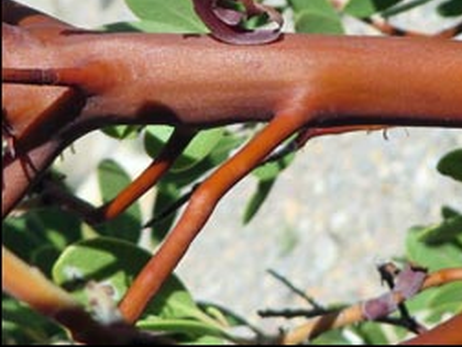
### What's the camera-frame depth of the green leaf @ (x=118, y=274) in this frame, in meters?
about 0.473 m

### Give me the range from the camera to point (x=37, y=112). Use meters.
about 0.319 m

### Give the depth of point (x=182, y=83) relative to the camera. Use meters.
about 0.328 m

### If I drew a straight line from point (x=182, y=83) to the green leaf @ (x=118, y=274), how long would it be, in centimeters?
about 15.5 cm

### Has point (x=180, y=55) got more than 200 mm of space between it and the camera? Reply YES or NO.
YES

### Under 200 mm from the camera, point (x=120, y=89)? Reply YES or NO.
NO

